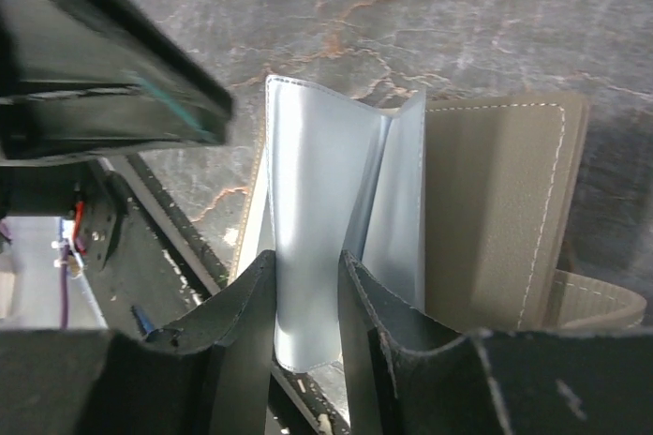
Find the distance between the wallet at <497, 148> and the camera.

0.10 meters

I'm aiming for the wallet at <497, 148>: left or right from here?

right

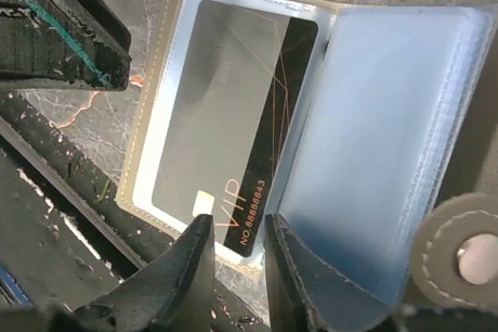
Find the distance between the black VIP card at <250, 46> and the camera.

0.17 meters

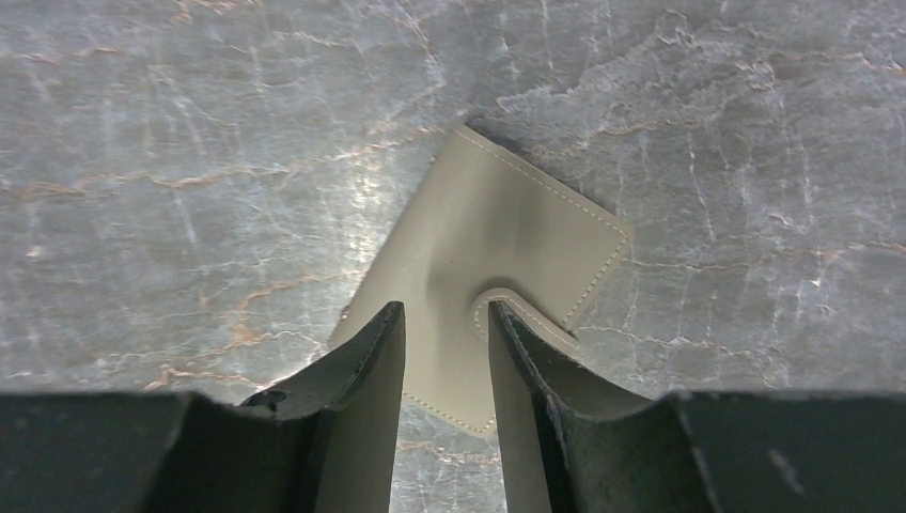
Find the distance between the tan cover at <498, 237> and the camera.

0.18 meters

